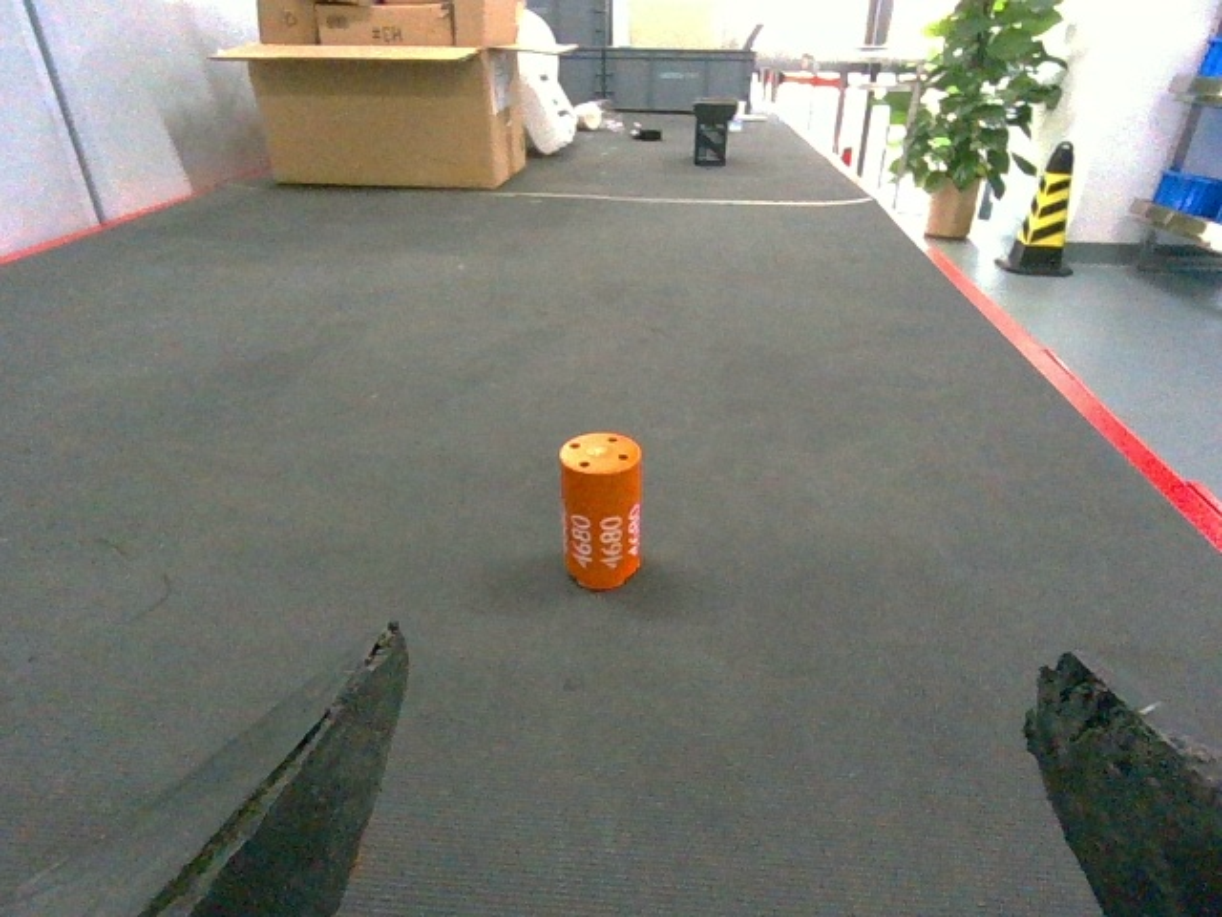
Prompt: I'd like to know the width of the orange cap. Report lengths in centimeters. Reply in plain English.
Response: The orange cap: about 4.2 cm.

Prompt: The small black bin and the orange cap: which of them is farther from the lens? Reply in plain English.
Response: The small black bin is further.

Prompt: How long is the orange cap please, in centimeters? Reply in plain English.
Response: It measures roughly 8.8 cm.

